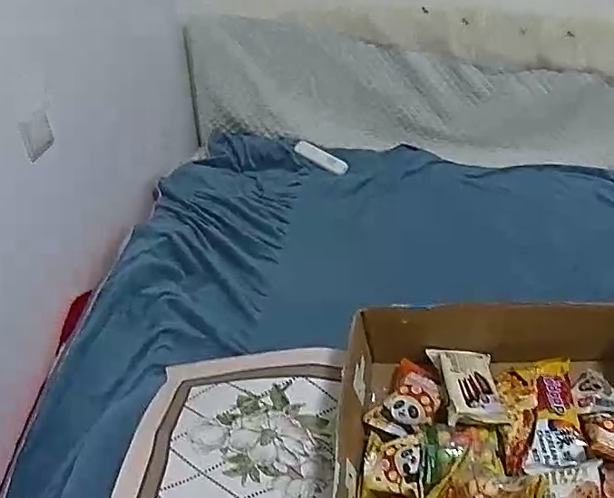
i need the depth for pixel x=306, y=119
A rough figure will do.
161 cm
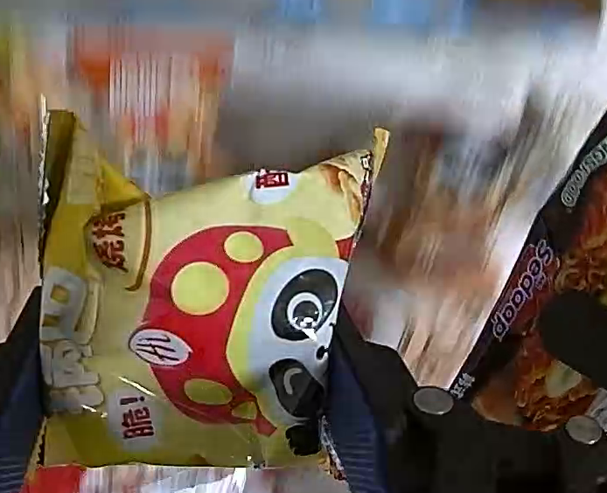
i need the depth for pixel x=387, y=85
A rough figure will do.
30 cm
